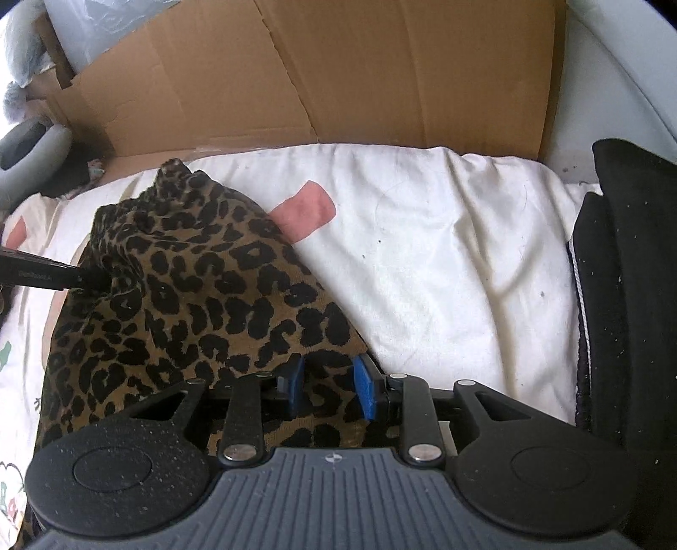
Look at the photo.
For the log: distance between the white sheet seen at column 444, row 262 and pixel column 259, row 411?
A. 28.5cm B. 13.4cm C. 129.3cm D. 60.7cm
B. 13.4cm
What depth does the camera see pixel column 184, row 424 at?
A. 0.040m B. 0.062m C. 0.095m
B. 0.062m
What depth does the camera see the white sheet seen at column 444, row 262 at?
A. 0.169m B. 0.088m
A. 0.169m
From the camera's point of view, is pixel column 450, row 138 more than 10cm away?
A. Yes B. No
A. Yes
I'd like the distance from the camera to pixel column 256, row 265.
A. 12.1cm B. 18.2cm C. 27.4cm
B. 18.2cm
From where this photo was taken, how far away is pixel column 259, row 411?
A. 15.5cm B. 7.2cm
B. 7.2cm
